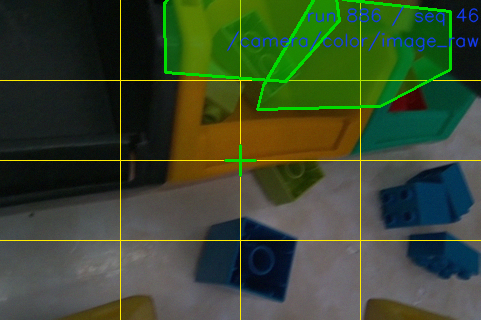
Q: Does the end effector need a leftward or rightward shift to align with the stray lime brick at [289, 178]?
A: Right
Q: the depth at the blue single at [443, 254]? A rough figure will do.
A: Approximately 0.25 metres
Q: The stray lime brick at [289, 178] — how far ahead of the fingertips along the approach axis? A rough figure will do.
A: Approximately 0.12 metres
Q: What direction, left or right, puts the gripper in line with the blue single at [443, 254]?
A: Right
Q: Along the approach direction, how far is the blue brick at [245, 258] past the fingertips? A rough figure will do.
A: Approximately 0.07 metres
